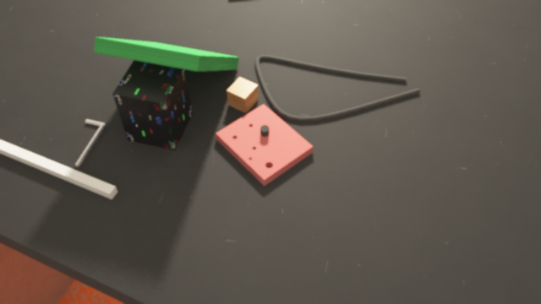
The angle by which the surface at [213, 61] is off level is 90°.
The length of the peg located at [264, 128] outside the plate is 1.1 centimetres.
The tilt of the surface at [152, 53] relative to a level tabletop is 49°.
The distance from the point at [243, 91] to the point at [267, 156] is 10.9 centimetres.
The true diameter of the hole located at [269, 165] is 1.0 centimetres.
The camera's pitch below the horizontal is 51°.
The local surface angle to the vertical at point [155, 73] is 90°.
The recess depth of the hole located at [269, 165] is 1.0 centimetres.
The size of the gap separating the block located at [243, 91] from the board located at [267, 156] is 1.1 centimetres.
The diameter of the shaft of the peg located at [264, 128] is 1.2 centimetres.
